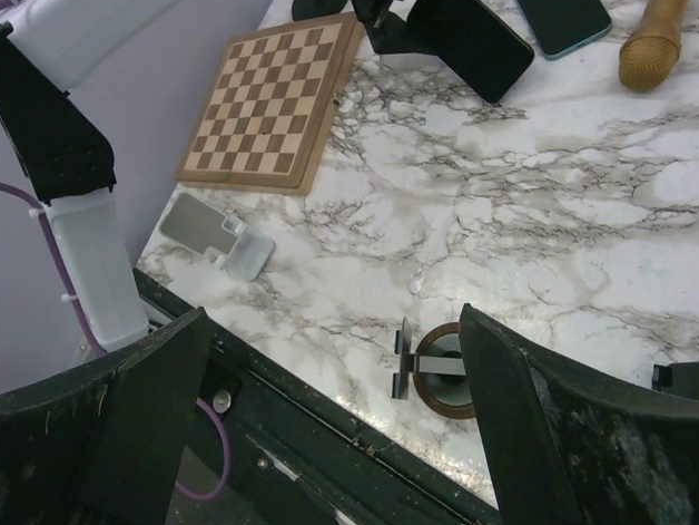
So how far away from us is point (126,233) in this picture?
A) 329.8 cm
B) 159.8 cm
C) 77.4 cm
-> C
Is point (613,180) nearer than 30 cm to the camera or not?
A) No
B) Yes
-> A
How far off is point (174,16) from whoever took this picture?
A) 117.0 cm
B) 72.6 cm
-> B
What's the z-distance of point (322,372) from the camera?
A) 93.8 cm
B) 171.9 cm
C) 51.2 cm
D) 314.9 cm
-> C
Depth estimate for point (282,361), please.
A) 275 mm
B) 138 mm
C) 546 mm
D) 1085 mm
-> C
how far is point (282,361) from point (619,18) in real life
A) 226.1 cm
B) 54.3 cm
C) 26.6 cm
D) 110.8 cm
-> B
